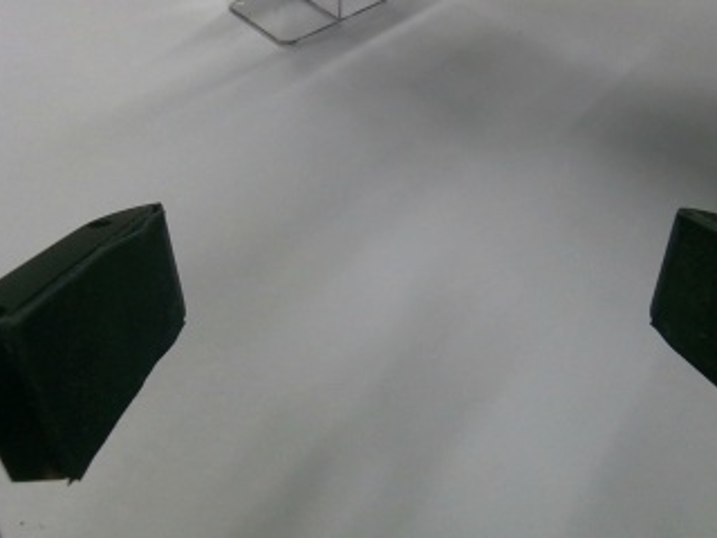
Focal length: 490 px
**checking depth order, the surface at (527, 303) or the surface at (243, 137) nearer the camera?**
surface at (527, 303)

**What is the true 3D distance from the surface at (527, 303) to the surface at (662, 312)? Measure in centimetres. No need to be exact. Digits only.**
11

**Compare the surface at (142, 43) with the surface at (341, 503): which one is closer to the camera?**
surface at (341, 503)

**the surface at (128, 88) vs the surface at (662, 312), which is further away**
surface at (128, 88)

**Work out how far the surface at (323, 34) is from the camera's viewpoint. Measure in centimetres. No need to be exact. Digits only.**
29

